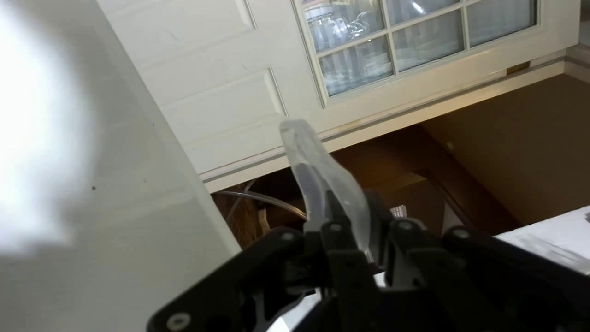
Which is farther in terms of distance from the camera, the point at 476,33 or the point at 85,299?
the point at 476,33

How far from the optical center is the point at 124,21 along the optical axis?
47.22 inches

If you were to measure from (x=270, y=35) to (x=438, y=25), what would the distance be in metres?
0.685

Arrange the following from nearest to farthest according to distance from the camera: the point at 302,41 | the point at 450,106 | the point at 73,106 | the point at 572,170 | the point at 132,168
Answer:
the point at 73,106 < the point at 132,168 < the point at 302,41 < the point at 450,106 < the point at 572,170

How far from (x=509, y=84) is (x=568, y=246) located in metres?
0.995

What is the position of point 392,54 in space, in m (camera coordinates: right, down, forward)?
(0.389, -0.469, 1.394)

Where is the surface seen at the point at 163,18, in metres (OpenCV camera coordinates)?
(-0.477, -0.534, 1.206)

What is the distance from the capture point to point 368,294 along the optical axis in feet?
0.273

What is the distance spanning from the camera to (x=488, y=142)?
2990 mm

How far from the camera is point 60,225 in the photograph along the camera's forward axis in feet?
0.377

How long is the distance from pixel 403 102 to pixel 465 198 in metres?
2.540

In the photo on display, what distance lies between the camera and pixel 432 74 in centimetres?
144.0

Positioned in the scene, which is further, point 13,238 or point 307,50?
point 307,50

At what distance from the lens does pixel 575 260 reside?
2.360ft

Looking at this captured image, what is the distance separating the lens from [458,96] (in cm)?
149.6

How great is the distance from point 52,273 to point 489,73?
169.4cm

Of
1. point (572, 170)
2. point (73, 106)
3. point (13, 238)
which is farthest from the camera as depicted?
point (572, 170)

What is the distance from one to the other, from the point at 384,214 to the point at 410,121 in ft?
4.874

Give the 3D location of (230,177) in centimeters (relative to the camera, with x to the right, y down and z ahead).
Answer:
(-31.3, 4.4, 157.4)

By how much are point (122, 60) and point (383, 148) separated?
4.355m

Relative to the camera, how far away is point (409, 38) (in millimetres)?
1379

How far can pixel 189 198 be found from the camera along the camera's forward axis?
220 millimetres

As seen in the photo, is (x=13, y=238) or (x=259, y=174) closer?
(x=13, y=238)
